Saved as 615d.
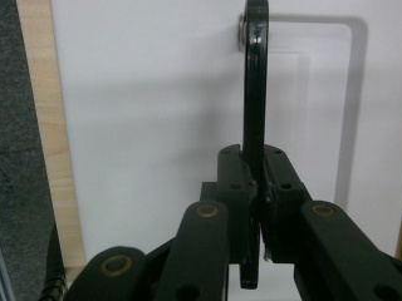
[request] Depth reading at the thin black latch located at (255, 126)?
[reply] ~0.091 m
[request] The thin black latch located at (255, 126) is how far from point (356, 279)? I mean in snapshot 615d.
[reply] ~0.055 m
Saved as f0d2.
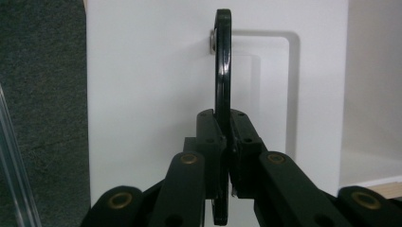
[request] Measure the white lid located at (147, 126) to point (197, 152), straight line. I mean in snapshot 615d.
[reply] ~0.033 m
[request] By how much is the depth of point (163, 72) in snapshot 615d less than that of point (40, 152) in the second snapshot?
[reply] 0.768 m
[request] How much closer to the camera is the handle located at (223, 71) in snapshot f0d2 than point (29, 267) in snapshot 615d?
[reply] 0.883 m
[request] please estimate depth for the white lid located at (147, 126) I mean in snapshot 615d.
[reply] ~0.162 m
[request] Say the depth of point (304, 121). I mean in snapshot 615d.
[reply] ~0.163 m
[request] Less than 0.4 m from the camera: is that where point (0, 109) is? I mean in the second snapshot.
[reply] no
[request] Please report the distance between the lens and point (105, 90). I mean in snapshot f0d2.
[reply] ~0.168 m
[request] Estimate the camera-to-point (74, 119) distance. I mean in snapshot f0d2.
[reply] ~0.928 m
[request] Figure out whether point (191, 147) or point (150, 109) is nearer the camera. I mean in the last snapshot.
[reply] point (191, 147)
